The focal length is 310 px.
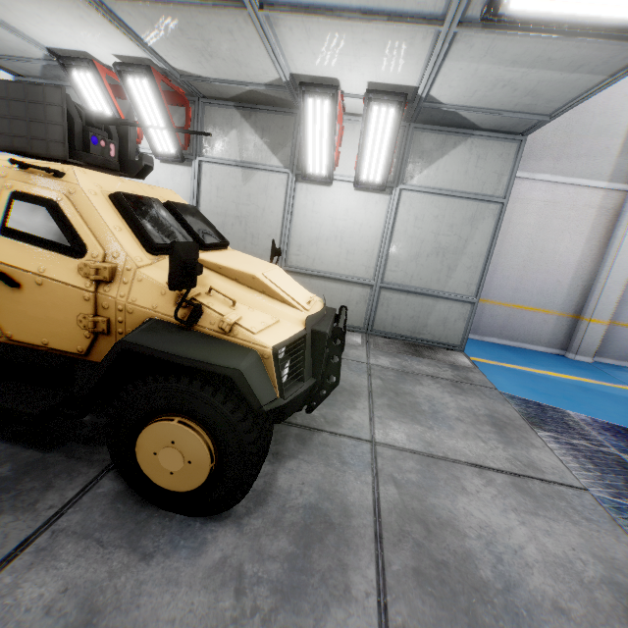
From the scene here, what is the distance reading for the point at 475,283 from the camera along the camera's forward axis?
20.1ft

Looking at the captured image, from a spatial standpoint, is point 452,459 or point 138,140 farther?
point 138,140

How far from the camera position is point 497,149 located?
5.54 m

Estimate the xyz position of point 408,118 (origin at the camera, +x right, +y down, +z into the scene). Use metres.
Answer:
(1.63, -3.38, 5.41)

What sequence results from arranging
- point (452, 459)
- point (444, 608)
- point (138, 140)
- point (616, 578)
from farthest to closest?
point (138, 140)
point (452, 459)
point (616, 578)
point (444, 608)

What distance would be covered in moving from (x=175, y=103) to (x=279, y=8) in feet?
12.6

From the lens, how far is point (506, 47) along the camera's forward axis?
10.8 ft

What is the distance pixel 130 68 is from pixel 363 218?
4487 millimetres

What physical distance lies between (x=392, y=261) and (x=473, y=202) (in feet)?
5.83

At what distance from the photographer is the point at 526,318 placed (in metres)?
7.98

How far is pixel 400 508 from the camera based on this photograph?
7.80 feet

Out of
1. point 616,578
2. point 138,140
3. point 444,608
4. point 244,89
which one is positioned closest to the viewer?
point 444,608

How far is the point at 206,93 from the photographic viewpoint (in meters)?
5.90

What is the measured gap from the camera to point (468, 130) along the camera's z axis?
5.49 m

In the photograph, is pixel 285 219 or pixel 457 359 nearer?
pixel 457 359

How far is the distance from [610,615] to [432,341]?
4858mm

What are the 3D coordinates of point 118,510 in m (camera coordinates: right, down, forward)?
(-1.26, 1.27, 2.02)

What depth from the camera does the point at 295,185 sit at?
20.3 ft

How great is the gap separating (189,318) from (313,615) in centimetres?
176

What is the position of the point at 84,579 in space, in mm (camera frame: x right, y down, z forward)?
(-1194, 1384, 1637)

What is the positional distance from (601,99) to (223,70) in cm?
782

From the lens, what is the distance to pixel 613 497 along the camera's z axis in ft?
9.51

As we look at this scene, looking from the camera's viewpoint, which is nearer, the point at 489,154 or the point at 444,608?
the point at 444,608
